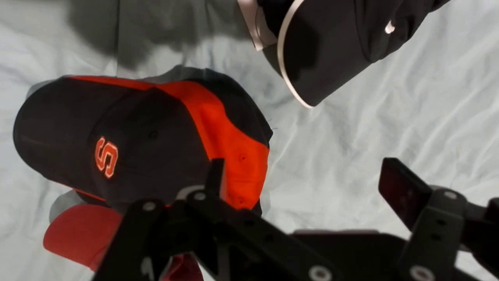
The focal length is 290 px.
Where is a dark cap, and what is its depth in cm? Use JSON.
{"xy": [122, 137], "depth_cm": 26.6}
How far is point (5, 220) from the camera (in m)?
0.421
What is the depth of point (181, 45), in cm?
31.7
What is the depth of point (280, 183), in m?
0.459
